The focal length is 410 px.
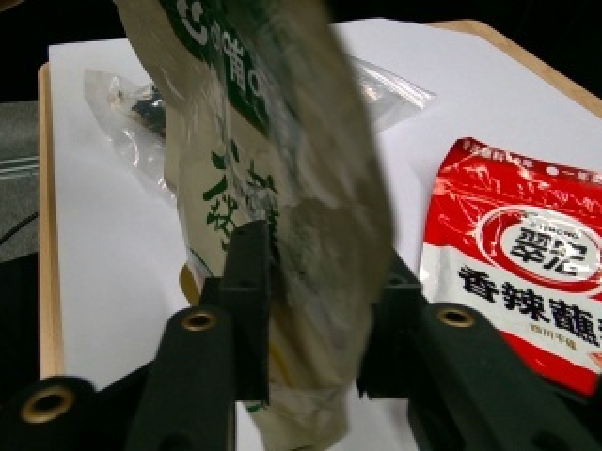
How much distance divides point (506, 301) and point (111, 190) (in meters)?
0.269

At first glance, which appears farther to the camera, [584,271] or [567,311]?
[584,271]

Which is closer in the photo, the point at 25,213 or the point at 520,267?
the point at 520,267

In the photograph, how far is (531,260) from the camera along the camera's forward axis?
0.287 meters

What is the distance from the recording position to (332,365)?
3.38 inches

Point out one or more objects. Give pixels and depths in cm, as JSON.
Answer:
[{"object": "crumpled packet", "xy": [283, 141], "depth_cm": 7.9}]

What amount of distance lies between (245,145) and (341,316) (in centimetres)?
4.7

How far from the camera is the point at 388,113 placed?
381mm

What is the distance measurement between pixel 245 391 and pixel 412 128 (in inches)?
13.60

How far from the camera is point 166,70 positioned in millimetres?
154

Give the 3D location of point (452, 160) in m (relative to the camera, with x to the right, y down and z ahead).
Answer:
(0.113, -0.049, 0.318)

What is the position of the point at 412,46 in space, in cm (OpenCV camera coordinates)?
(13.0, -21.1, 49.1)

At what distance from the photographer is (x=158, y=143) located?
0.302 meters

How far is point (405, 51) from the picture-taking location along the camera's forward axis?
0.479 metres

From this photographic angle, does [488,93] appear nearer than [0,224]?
Yes

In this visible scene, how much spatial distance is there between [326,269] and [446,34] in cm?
53.7

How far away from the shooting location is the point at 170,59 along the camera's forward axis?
0.469ft

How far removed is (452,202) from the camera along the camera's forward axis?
1.007 ft
